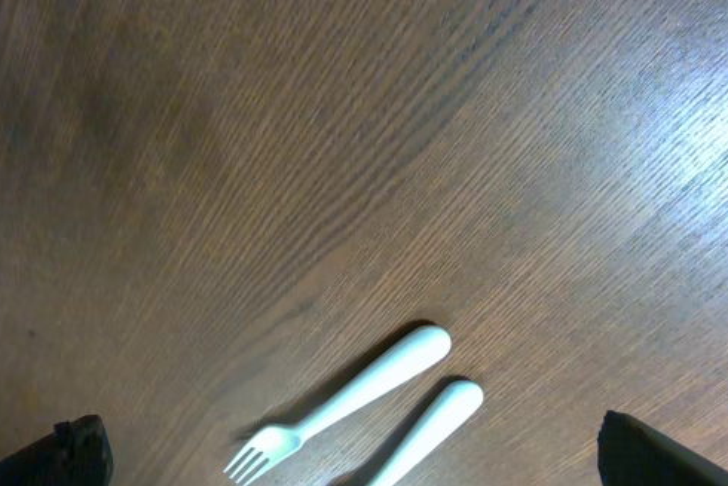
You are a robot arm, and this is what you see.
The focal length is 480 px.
<question>The white fork near (421, 350) right of the gripper? Answer yes or no.</question>
<answer>Yes</answer>
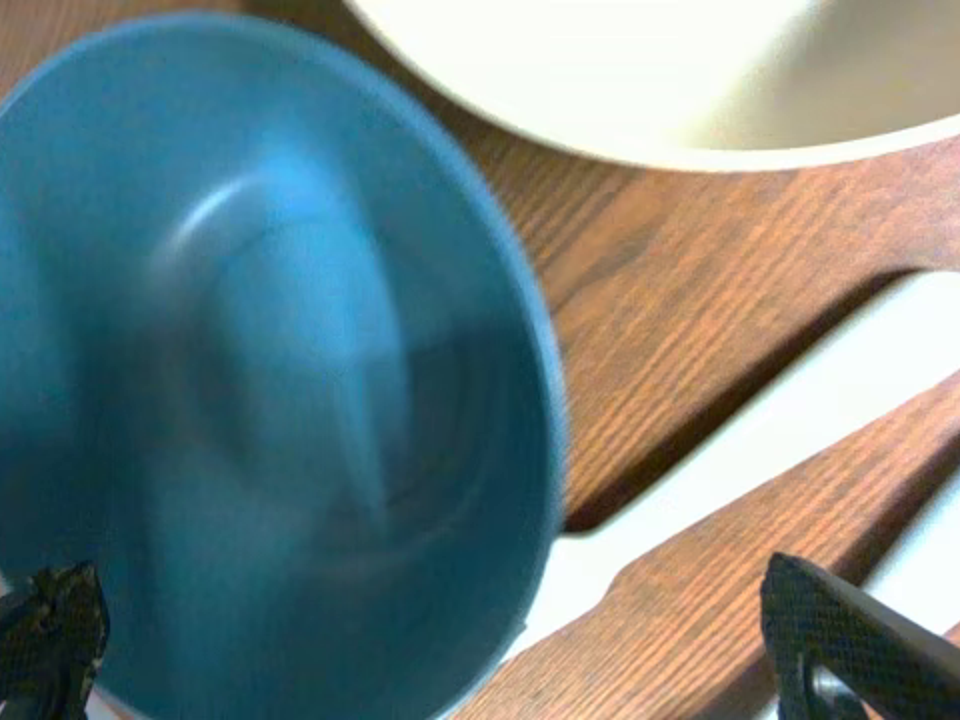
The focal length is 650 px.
<question>The blue bowl near (243, 349) right of the gripper? Answer yes or no.</question>
<answer>No</answer>
